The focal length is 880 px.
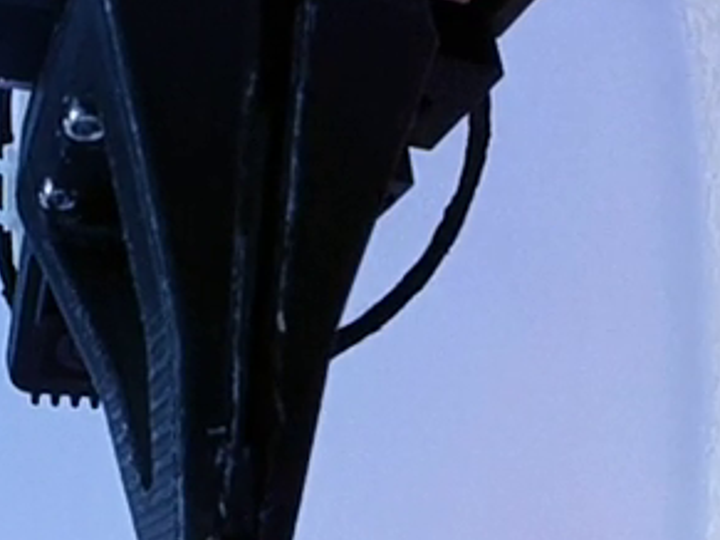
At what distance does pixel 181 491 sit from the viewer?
9.7 cm

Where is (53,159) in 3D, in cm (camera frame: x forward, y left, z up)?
(12.5, 4.6, 1.7)

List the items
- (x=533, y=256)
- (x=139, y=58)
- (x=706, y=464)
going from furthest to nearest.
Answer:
(x=533, y=256)
(x=706, y=464)
(x=139, y=58)

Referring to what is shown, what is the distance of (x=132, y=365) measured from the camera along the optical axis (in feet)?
0.394

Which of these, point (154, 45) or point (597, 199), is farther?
point (597, 199)

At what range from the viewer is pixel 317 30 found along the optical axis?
106mm

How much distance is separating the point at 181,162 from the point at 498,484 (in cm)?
63.2

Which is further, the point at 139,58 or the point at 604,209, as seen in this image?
the point at 604,209

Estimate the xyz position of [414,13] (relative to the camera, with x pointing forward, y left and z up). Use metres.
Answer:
(0.114, -0.008, 0.034)

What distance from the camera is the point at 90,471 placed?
2.270ft

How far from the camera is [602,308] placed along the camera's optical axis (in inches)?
28.79

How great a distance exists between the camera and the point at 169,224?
9.6cm

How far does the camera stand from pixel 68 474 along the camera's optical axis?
0.691m

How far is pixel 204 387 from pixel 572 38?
791 millimetres

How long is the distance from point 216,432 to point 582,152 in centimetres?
72.5

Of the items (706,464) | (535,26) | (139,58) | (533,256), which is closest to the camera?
(139,58)

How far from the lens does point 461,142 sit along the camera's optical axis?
2.568ft

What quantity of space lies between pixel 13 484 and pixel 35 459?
30 millimetres

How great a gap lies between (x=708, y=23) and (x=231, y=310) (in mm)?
735

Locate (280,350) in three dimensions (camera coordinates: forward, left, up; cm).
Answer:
(10.1, 0.9, -0.9)

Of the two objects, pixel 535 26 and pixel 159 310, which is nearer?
pixel 159 310

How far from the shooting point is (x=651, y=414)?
701 mm

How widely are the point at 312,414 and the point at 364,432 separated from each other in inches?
23.96
